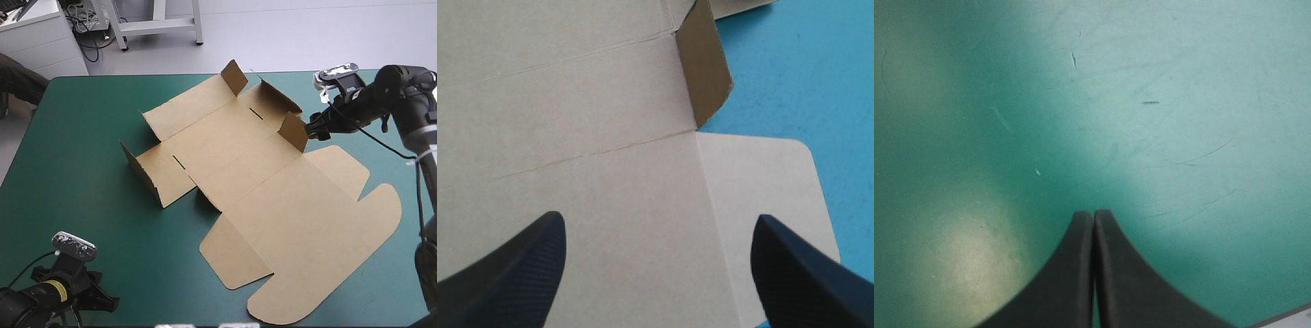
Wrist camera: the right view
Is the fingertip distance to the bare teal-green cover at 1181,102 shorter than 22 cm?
yes

